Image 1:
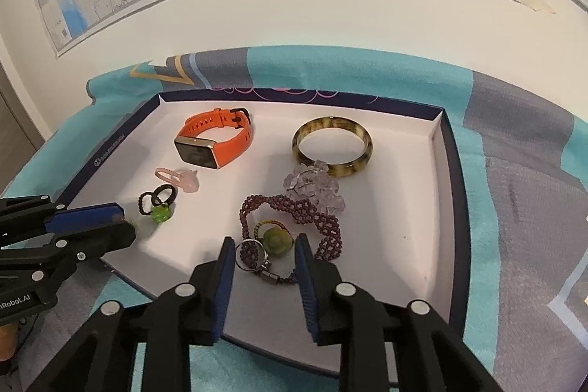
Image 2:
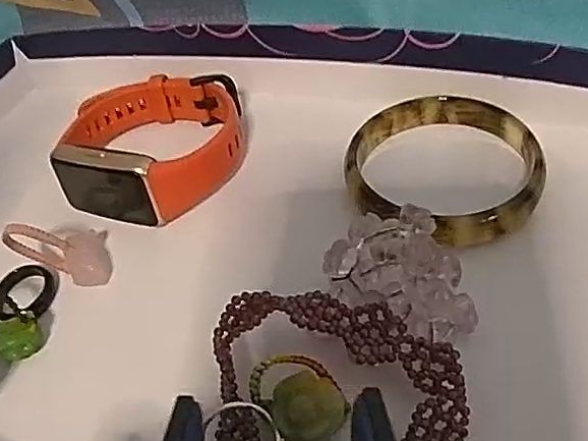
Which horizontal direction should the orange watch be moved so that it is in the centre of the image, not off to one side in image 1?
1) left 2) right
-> 2)
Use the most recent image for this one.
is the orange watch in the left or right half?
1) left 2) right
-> 1)
